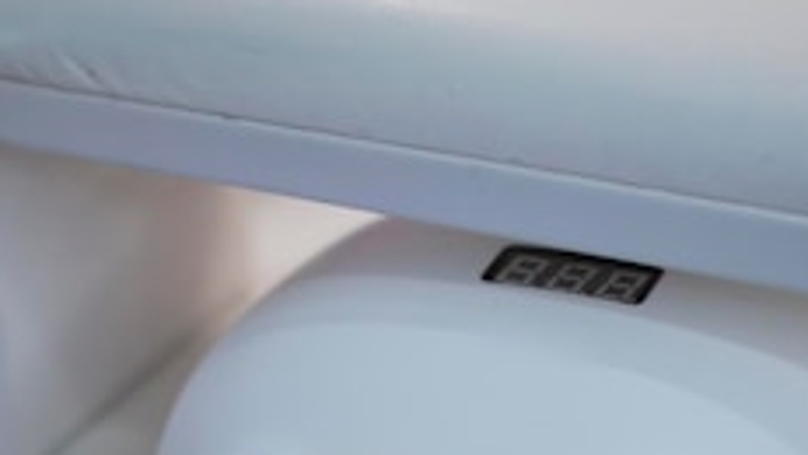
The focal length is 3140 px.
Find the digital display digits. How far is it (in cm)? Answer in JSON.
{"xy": [571, 274], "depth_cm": 82.1}
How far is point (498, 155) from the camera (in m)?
0.780
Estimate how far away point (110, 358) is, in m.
0.937
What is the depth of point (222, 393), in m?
0.822
